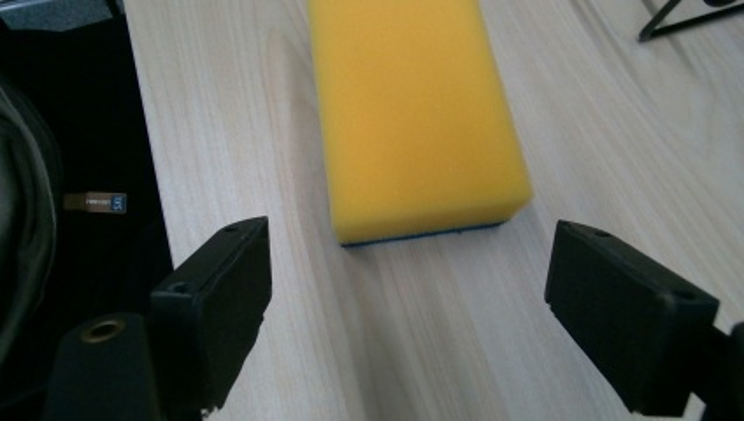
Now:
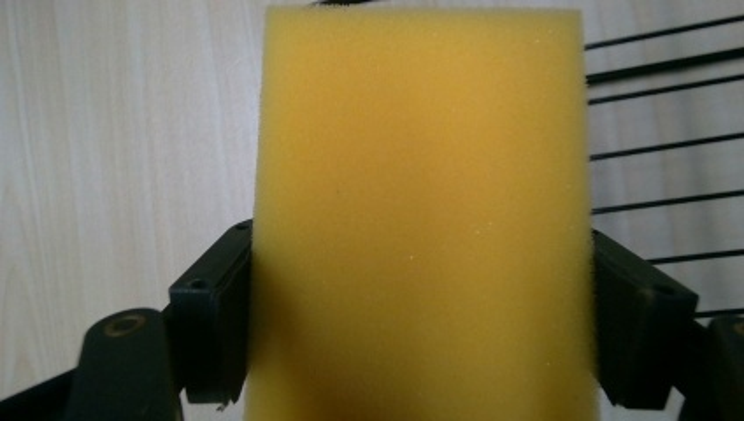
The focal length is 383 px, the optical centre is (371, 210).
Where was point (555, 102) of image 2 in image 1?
out of view
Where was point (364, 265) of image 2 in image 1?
out of view
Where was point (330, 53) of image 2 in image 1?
out of view
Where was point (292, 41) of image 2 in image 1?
out of view
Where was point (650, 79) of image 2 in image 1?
out of view
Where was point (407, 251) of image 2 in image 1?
out of view
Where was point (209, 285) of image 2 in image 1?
on the gripper
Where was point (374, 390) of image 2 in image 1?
out of view
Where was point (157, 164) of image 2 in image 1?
out of view
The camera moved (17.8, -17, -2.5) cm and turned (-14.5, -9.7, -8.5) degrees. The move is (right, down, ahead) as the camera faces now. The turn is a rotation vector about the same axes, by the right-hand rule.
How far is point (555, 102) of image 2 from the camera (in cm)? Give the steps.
In image 1: out of view, so can't triangulate
Depth ~ 7.3 cm
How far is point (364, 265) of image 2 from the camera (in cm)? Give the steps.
In image 1: out of view, so can't triangulate
Depth ~ 7.1 cm
